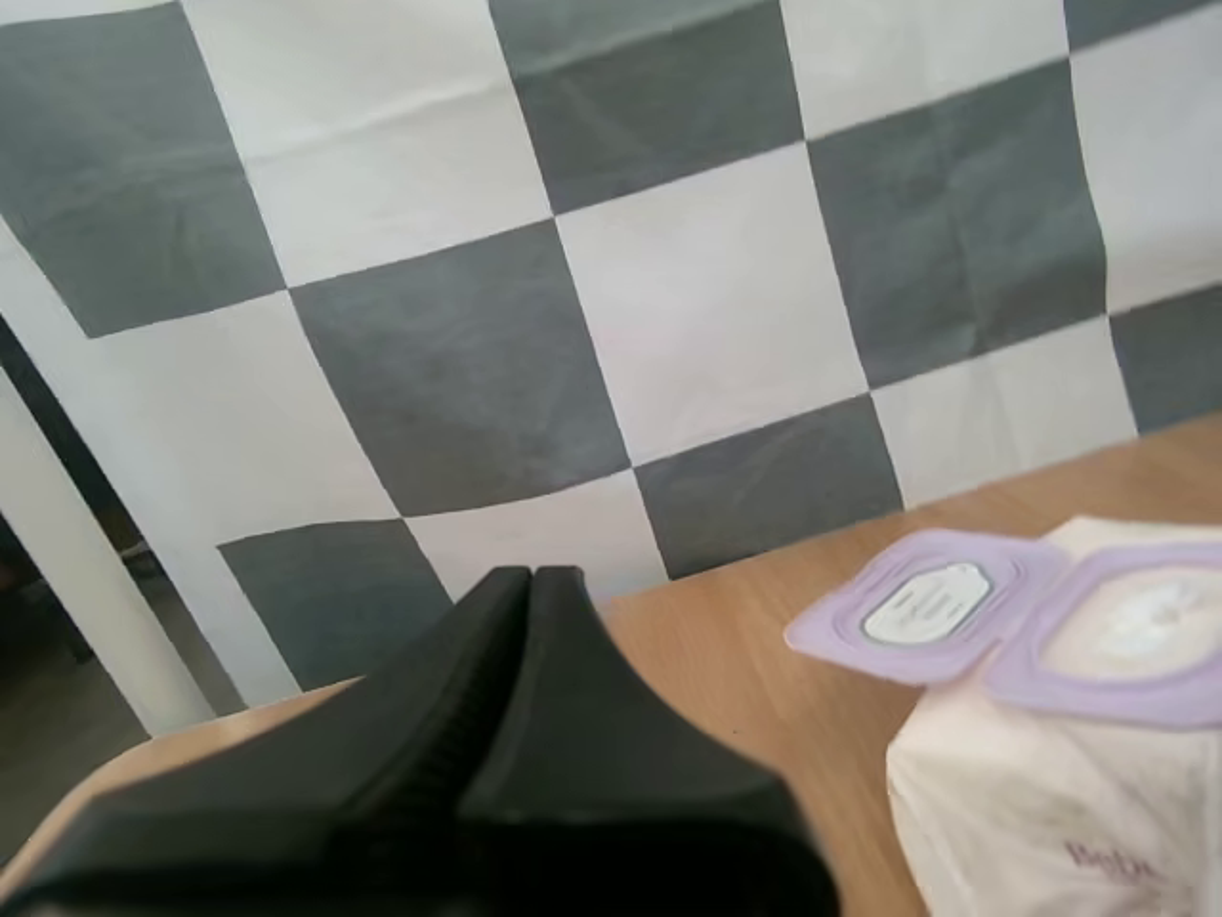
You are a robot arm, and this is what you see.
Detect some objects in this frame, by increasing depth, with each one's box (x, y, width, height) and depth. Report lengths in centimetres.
- white wet wipes pack: [888, 518, 334, 399], 19.0 cm
- checkered cloth: [0, 0, 1222, 701], 42.3 cm
- white metal pole: [0, 369, 214, 367], 44.6 cm

